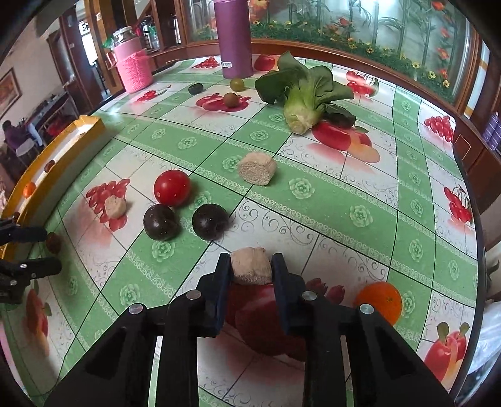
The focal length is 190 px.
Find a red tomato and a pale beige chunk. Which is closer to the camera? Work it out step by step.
Red tomato: pixel (171, 188), depth ≈ 13.6 cm
Pale beige chunk: pixel (251, 265), depth ≈ 10.6 cm
Compare the depths: 10.6 < 13.6
Closer to the camera: pale beige chunk
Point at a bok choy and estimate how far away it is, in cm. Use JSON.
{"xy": [305, 94], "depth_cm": 18.6}
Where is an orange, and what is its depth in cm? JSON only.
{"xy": [380, 301], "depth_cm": 8.3}
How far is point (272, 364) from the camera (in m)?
0.091
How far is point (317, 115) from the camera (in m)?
0.193
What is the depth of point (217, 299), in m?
0.077
